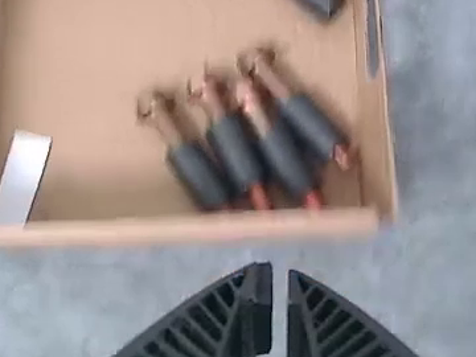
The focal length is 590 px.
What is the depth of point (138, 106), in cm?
28.7
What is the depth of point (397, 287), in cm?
27.6
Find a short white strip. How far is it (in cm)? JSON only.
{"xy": [17, 179], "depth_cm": 28.3}
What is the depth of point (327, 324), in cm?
11.3
